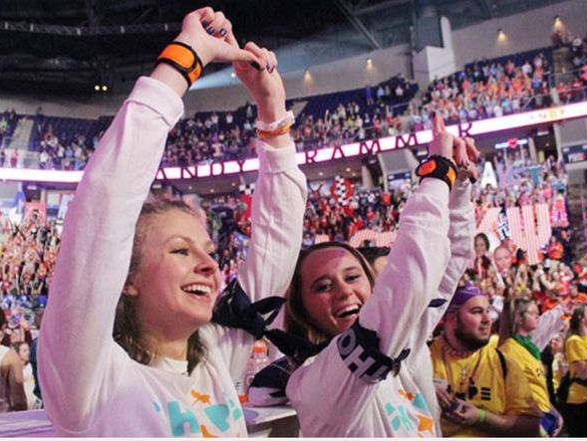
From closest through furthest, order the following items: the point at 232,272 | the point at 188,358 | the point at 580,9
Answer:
the point at 188,358, the point at 232,272, the point at 580,9

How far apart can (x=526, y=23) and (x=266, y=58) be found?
11795mm

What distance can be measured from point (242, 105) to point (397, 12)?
410 centimetres

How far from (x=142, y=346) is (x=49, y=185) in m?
7.61

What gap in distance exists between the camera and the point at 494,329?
3.68 meters

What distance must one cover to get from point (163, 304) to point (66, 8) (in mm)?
9539

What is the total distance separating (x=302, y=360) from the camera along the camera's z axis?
3.37ft

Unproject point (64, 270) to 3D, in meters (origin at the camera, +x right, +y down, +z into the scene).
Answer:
(-0.23, 0.05, 0.61)

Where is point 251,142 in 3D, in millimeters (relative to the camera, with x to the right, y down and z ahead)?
(-688, -1273, 9946)

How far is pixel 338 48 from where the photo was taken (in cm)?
1283

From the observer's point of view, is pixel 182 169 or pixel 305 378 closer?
pixel 305 378

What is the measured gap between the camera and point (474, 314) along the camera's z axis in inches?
73.7

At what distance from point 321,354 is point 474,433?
3.02 ft

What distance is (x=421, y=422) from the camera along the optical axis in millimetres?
1072

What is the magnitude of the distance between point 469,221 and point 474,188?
734 centimetres

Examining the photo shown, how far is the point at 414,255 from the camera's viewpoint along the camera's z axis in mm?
892

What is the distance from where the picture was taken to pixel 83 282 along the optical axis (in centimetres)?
61

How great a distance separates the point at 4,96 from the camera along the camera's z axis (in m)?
7.29

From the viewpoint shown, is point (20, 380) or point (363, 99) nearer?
point (20, 380)

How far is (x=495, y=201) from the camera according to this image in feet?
27.1

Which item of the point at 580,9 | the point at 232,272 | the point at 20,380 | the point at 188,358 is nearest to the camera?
the point at 188,358

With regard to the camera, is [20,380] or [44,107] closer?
[20,380]

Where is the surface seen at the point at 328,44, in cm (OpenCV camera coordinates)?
(73, -366, 1283)
